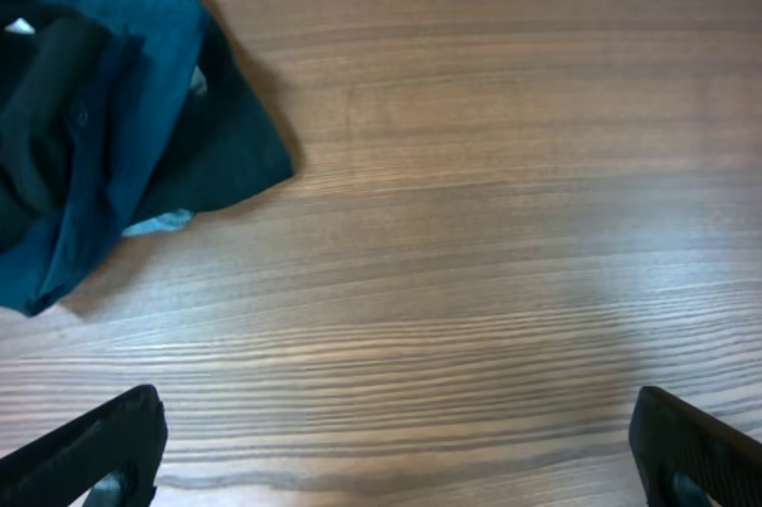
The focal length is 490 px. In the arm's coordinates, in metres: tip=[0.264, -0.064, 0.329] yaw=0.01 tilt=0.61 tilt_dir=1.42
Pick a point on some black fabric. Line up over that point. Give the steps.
Black fabric: pixel (5, 76)
Where the gripper would land: (358, 331)
Offset right in the picture ~ -0.213 m
Offset up in the picture ~ 0.152 m
Picture right, in the arm's axes = (cos(yaw), sin(yaw)) = (cos(0.01), sin(0.01)) = (1.000, 0.010)
Picture up, in the arm's axes = (-sin(yaw), cos(yaw)) = (-0.010, 1.000)
Move = offset right * picture right + offset up * picture up = -0.213 * (1.000, 0.010) + 0.152 * (-0.010, 1.000) = (-0.215, 0.150) m
New position = tip + move = (0.264, -0.064) + (-0.215, 0.150) = (0.049, 0.086) m
Distance to move = sqrt((-0.215)**2 + 0.150**2) = 0.262 m
Lined up before moving (within 0.02 m)? 0.262 >= 0.02, so no
